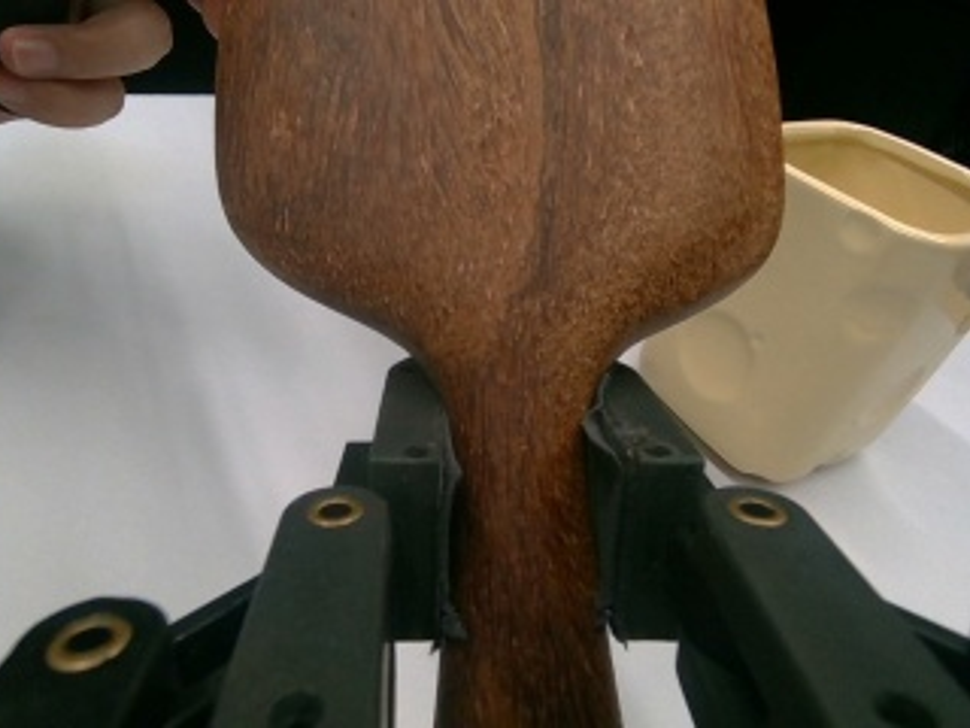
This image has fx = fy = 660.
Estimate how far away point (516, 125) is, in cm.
9.0
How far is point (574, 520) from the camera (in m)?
0.082
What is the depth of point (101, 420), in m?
0.228
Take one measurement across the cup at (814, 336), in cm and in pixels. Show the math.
Actual size ~ 13.2 cm
Edges: (731, 466), (933, 152)
Size in pixels = sqrt((933 - 731)**2 + (466 - 152)**2) = 373 px
